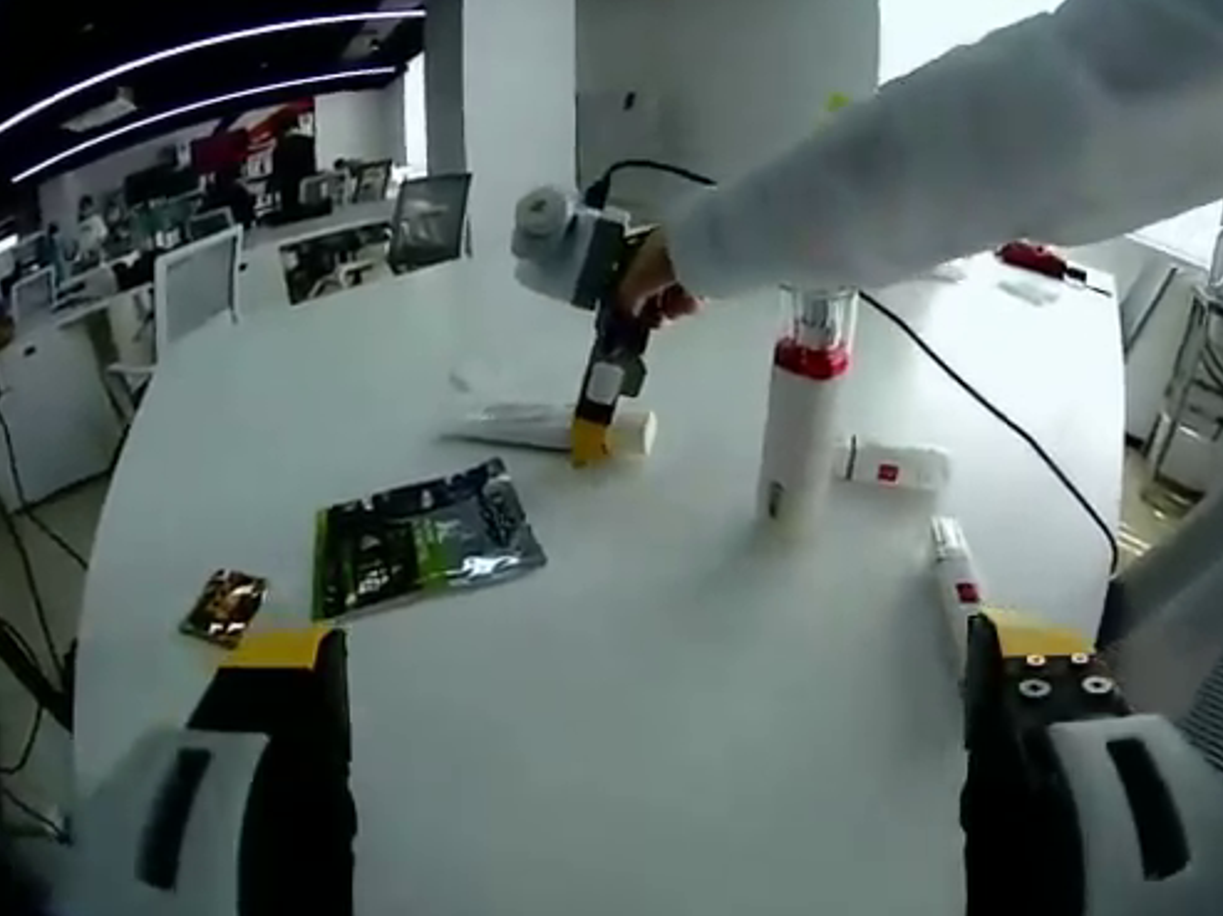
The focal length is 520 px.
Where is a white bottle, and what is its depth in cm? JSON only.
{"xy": [812, 348], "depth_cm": 27.9}
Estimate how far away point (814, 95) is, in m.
2.387
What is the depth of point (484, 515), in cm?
34.3
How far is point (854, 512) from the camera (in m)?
0.347
